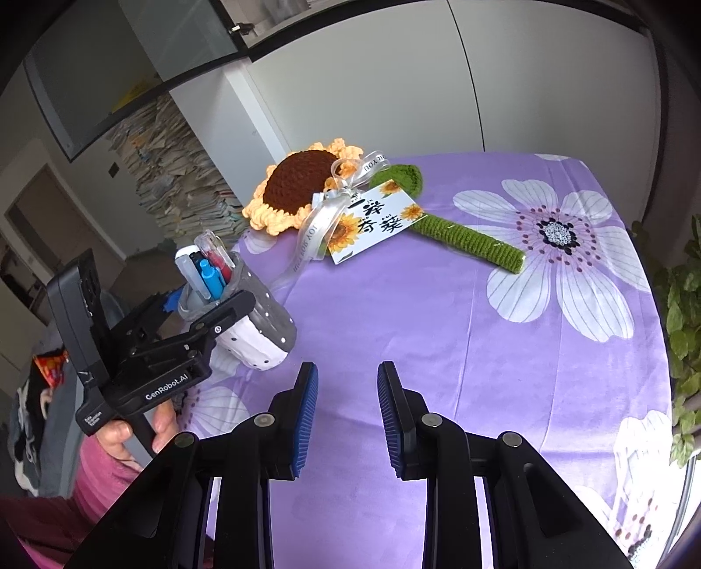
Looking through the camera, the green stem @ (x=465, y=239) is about 24.0 centimeters away.
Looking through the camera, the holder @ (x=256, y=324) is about 21.9 centimeters away.
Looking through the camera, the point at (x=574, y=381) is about 14.3 centimeters away.
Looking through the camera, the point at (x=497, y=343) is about 18.9 centimeters away.
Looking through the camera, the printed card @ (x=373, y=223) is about 28.7 centimeters away.
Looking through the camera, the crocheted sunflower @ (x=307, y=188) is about 35.0 centimeters away.
